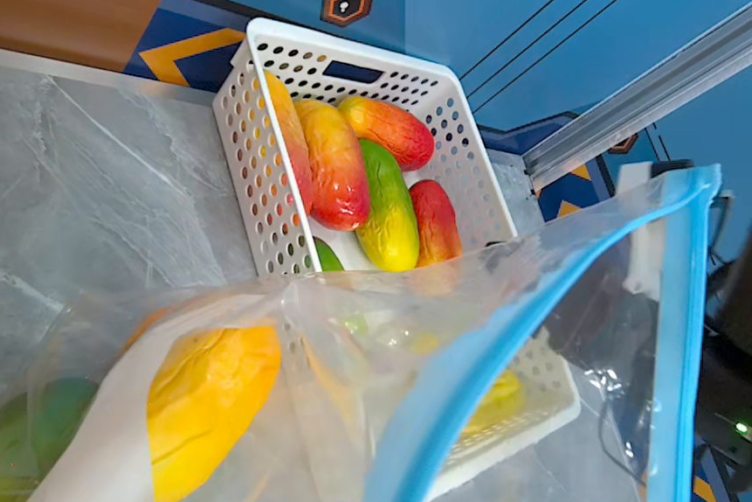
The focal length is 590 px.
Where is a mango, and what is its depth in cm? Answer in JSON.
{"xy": [332, 143], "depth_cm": 49.8}
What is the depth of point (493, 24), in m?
0.556
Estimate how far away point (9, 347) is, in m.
0.332
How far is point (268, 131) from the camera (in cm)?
44.4
